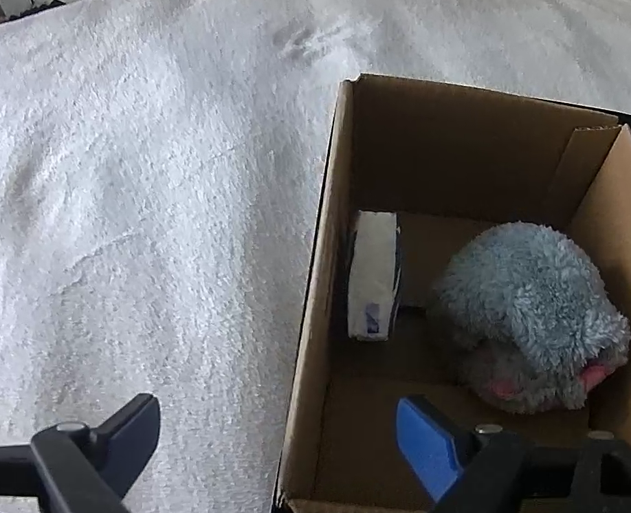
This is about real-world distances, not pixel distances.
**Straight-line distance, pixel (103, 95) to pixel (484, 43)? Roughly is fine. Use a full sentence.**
Between pixel (103, 95) and pixel (484, 43), the distance is 334 millimetres.

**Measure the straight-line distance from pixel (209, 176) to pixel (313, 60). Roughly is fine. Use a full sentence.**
The distance separating pixel (209, 176) and pixel (313, 60) is roughly 150 millimetres.

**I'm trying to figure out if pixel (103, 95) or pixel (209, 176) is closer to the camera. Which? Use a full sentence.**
Comparing pixel (103, 95) with pixel (209, 176), the nearer to the camera is pixel (209, 176).

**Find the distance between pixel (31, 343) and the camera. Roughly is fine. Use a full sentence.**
Pixel (31, 343) has a depth from the camera of 261 millimetres.

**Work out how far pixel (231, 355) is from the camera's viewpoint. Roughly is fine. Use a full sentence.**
Seen from the camera, pixel (231, 355) lies at a depth of 250 millimetres.

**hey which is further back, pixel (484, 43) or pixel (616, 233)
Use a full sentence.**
Comparing how far pixel (484, 43) and pixel (616, 233) are from the camera, the farther is pixel (484, 43).

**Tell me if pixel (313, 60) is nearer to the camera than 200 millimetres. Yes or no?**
no

